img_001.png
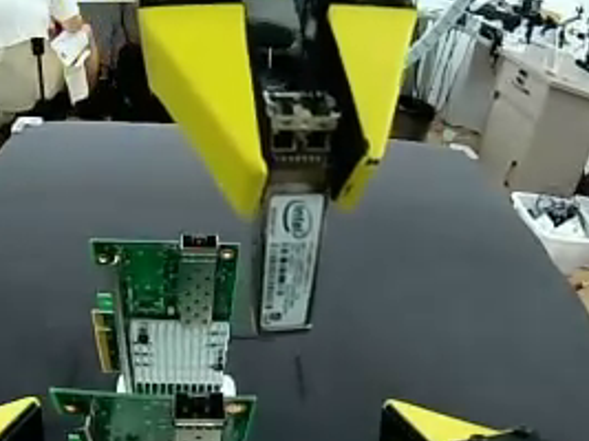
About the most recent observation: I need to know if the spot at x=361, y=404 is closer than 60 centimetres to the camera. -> Yes.
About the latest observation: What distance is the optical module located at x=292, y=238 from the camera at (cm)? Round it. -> About 10 centimetres.
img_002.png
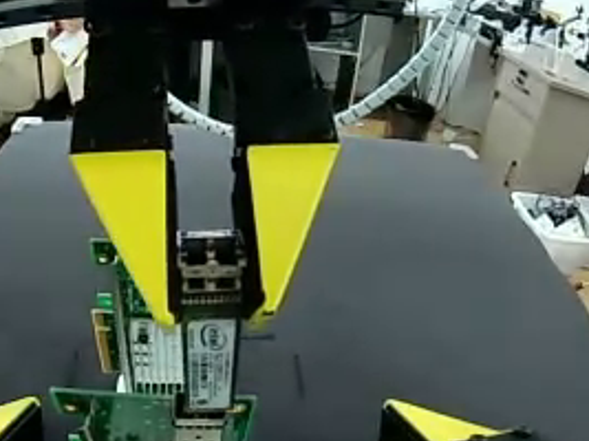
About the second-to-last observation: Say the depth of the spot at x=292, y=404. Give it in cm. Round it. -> About 31 centimetres.
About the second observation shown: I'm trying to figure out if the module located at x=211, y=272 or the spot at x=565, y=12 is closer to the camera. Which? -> The module located at x=211, y=272.
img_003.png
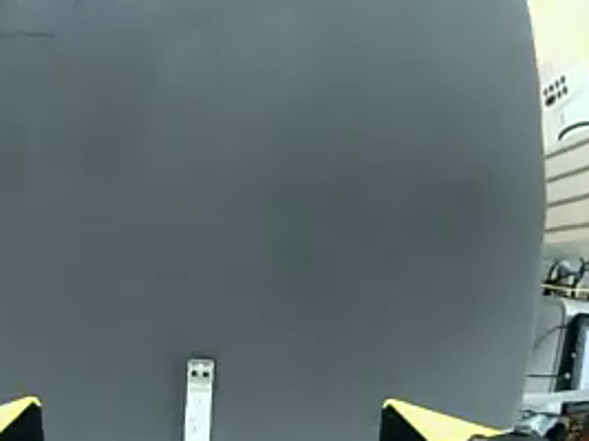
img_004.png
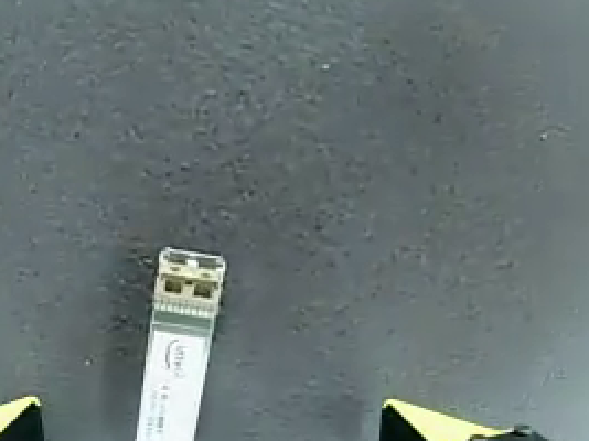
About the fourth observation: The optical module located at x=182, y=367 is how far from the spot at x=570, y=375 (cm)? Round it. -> About 13 centimetres.
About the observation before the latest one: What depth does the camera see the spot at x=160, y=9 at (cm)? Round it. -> About 27 centimetres.
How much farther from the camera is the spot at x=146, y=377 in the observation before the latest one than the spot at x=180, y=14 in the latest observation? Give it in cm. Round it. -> 14 centimetres.
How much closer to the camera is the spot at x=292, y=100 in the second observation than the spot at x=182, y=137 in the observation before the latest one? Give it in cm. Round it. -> 15 centimetres.
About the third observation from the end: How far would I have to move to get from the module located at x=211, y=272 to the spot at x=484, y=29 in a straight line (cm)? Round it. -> About 232 centimetres.
